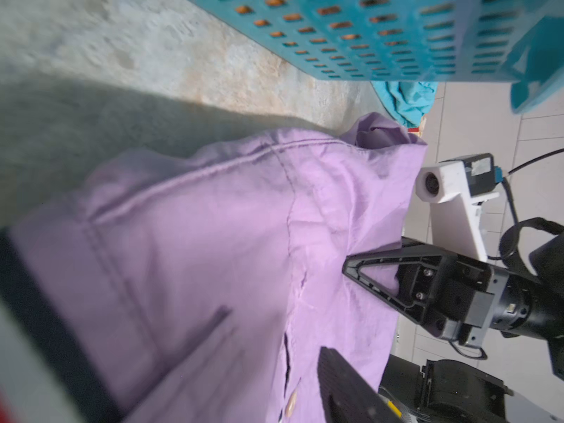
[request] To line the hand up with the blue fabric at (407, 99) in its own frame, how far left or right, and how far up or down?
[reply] Right 208 mm / up 74 mm.
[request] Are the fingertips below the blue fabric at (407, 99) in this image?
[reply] Yes.
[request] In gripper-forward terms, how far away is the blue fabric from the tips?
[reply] About 278 mm.
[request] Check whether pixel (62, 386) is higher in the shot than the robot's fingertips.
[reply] No.
